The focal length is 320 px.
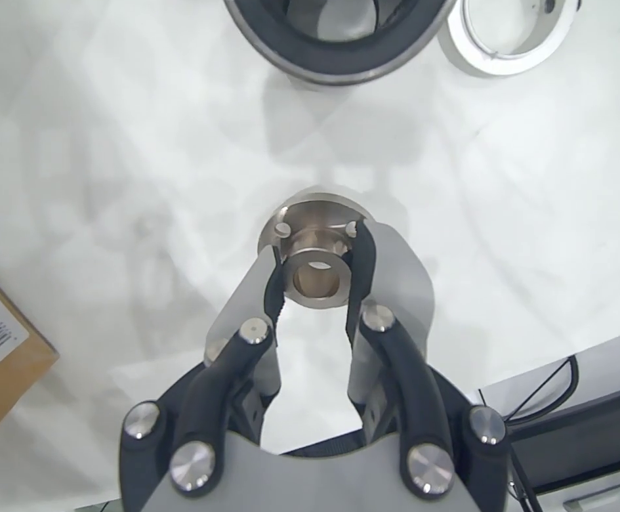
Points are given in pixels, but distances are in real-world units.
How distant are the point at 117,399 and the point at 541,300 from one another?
28.7cm

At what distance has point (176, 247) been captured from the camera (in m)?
0.17

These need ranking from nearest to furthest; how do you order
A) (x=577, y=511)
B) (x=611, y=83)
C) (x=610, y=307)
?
(x=611, y=83), (x=610, y=307), (x=577, y=511)

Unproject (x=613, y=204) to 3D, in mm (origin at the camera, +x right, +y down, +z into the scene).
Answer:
(153, -26, 143)

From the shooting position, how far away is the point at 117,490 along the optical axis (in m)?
0.28

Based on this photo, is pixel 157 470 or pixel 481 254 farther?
pixel 481 254

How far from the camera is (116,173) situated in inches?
6.01

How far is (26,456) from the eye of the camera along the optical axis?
26.6 cm

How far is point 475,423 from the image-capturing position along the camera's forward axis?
0.215 feet

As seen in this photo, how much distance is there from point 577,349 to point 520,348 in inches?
1.54

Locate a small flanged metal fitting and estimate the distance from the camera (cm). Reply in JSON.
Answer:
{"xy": [312, 230], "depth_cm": 12.5}

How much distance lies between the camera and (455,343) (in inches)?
7.32

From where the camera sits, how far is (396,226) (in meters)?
0.15

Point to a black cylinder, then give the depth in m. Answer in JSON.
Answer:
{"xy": [244, 16], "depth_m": 0.064}

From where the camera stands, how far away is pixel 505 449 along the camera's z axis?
0.06m

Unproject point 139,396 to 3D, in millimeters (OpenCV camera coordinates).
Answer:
(-121, 99, 221)

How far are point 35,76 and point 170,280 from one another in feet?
0.37

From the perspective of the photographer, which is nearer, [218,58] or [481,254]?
[218,58]

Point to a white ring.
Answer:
(471, 41)

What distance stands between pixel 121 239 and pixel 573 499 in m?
1.88
